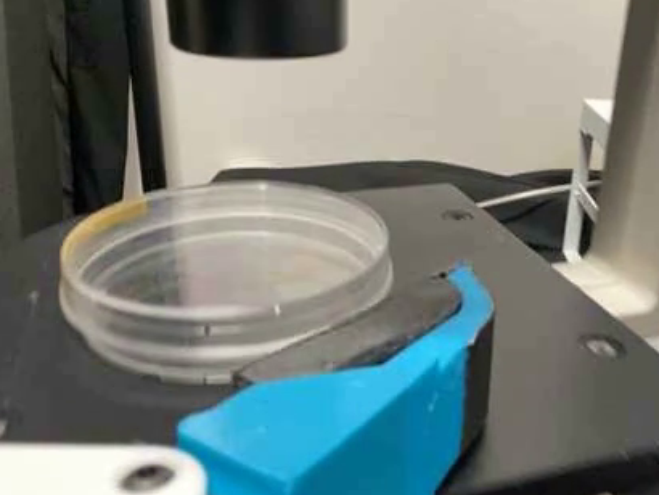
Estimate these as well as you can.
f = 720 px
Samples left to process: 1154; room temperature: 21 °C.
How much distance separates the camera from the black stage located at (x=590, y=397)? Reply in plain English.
Estimated at 6.6 in.
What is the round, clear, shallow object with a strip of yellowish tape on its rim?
It is a petri dish.
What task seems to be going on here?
Placing or handling a sample on a microscope
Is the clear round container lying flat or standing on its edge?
It is lying flat.
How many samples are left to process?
There are 1154 samples left to process.
